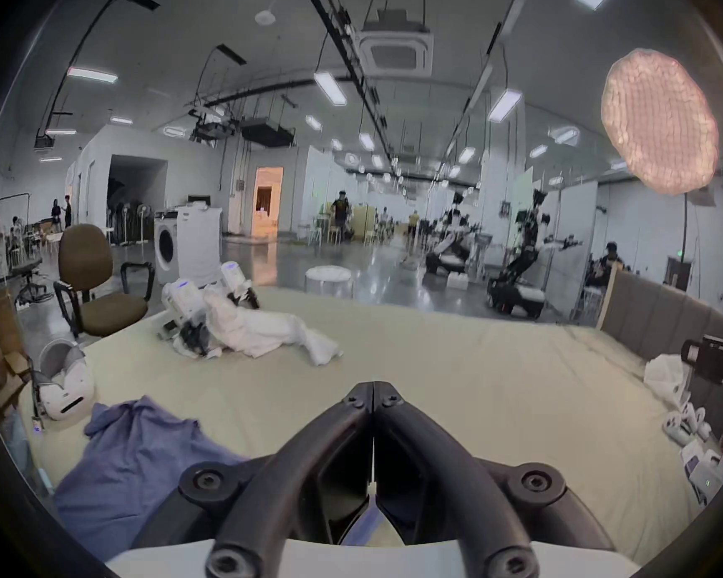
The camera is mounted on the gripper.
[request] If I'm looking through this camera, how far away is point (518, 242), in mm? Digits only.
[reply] 2424
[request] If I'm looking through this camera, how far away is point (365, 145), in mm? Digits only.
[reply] 6606
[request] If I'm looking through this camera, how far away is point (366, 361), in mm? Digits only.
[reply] 594
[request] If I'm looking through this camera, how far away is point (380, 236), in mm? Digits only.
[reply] 6721
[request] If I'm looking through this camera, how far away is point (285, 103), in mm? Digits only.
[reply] 5247
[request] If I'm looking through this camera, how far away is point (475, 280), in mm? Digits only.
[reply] 3677
